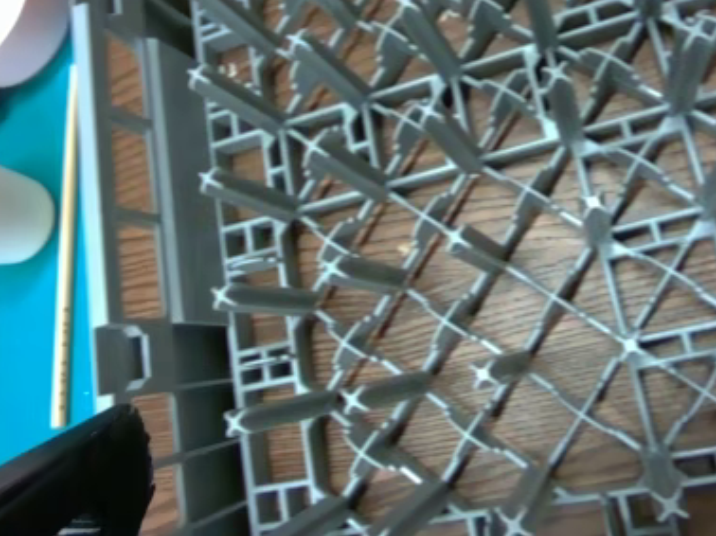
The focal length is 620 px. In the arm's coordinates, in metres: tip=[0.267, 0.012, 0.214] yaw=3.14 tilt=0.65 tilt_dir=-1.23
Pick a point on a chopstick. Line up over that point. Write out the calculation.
Chopstick: pixel (59, 406)
Where the gripper would land: (555, 362)
Error right in the image ≈ -0.300 m
Error up in the image ≈ -0.031 m
Image right, in the arm's axes = (cos(yaw), sin(yaw)) = (cos(3.14), sin(3.14)) = (-1.000, 0.002)
Image up, in the arm's axes = (-sin(yaw), cos(yaw)) = (-0.002, -1.000)
Move = error right × image right + error up × image up = -0.300 × (-1.000, 0.002) + (-0.031) × (-0.002, -1.000) = (0.300, 0.030) m
Target = tip + move = (0.267, 0.012) + (0.300, 0.030) = (0.567, 0.042) m
Length of the move = √(0.300² + 0.030²) = 0.301 m
Lined up before moving (within 0.02 m)? 0.301 ≥ 0.02, so no
